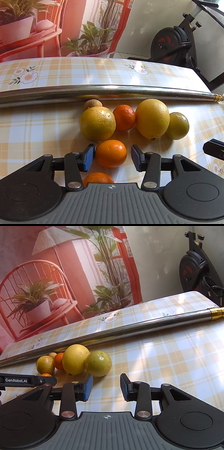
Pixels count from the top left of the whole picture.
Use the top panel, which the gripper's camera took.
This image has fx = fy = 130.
> Tell me if the mandarin near (124,118) is beyond 10 inches from the camera. Yes or no?
no
> depth from camera for the checked tablecloth near (28,131)
[inches] Round it. Use a full sentence.
The distance from the camera to the checked tablecloth near (28,131) is 6 inches.
> Which object lies further away from the lens, the long steel pole near (97,92) or the exercise bike near (172,45)? Use a full sentence.
From the camera's viewpoint, the farther of the long steel pole near (97,92) and the exercise bike near (172,45) is the exercise bike.
> What's the range from the camera to pixel (107,83) (inches)? Round it. Use a full sentence.
Measured from the camera, pixel (107,83) is 10 inches away.
> Could you estimate how far pixel (184,95) is from the camera (inches)? Round it. Use a full sentence.
The z-distance from the camera to pixel (184,95) is 11 inches.
> What is the distance between the camera and pixel (19,69) (inches)? Round it. Use a full sentence.
The camera sees pixel (19,69) at a depth of 9 inches.
